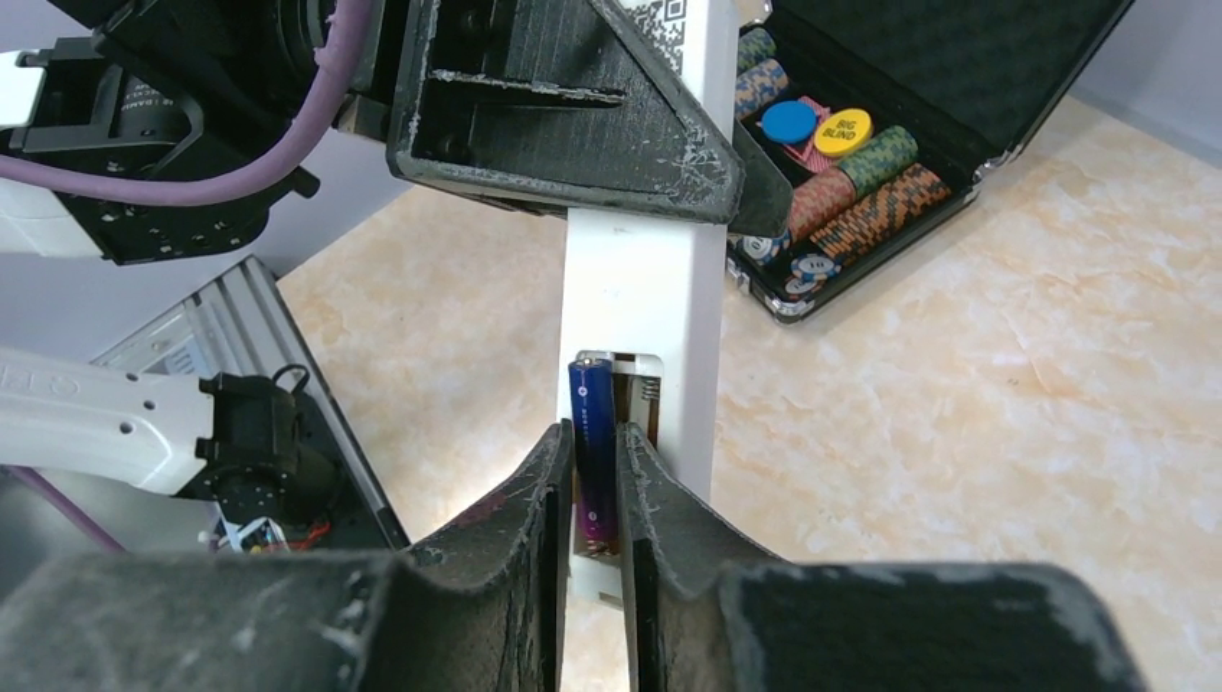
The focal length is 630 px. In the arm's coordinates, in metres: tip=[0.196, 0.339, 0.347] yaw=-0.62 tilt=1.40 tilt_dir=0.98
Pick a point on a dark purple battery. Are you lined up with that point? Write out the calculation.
Dark purple battery: pixel (591, 375)
Spot straight below the gripper: (594, 436)
Offset right in the image ≈ 0.003 m
Offset up in the image ≈ 0.008 m
Image right, in the arm's axes = (cos(yaw), sin(yaw)) = (cos(-0.62), sin(-0.62)) = (0.814, -0.581)
Image up, in the arm's axes = (-sin(yaw), cos(yaw)) = (0.581, 0.814)
Move = offset right × image right + offset up × image up = 0.003 × (0.814, -0.581) + 0.008 × (0.581, 0.814) = (0.007, 0.005) m
Goal = tip + move = (0.196, 0.339) + (0.007, 0.005) = (0.203, 0.344) m
Length of the move = √(0.007² + 0.005²) = 0.009 m
Lined up (within 0.02 m)? 0.009 < 0.02, so yes
